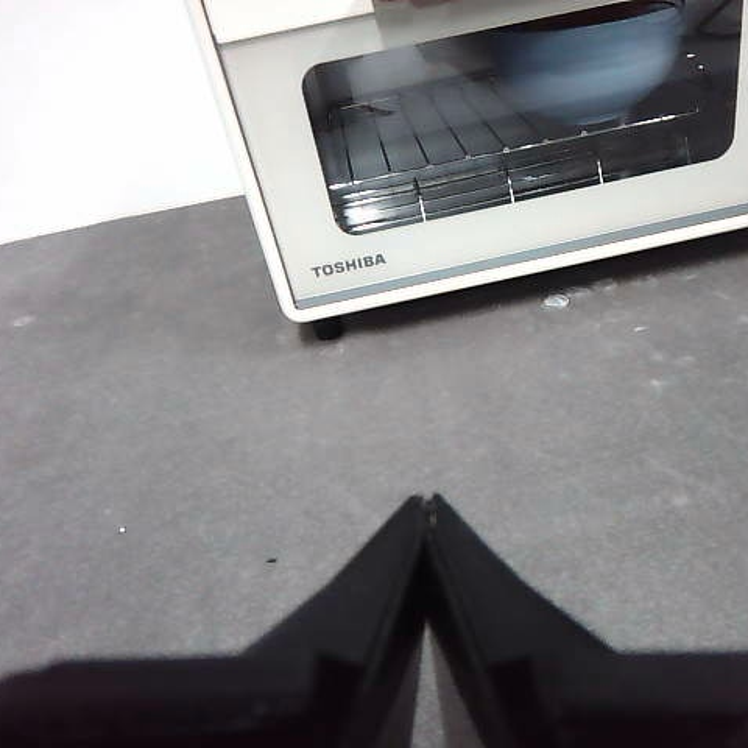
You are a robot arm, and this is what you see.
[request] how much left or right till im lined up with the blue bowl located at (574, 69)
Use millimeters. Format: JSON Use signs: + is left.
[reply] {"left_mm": -76}
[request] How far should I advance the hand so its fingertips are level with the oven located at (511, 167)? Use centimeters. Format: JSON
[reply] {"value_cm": 28.2}
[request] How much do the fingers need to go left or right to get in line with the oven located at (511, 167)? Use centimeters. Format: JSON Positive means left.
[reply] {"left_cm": -4.7}
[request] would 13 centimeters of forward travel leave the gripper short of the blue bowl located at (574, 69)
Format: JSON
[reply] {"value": true}
